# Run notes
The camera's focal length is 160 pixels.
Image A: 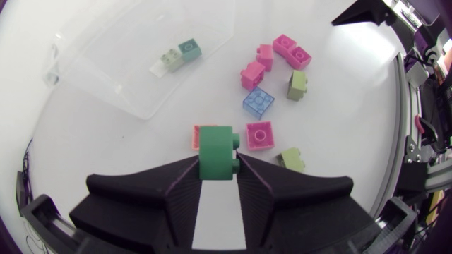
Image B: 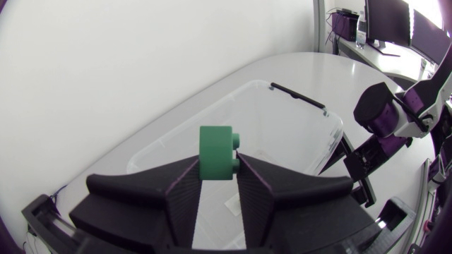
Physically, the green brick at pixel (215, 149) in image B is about 34 mm in length.
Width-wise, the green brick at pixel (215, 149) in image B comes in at 21 mm.
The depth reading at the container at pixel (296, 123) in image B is 259 mm.
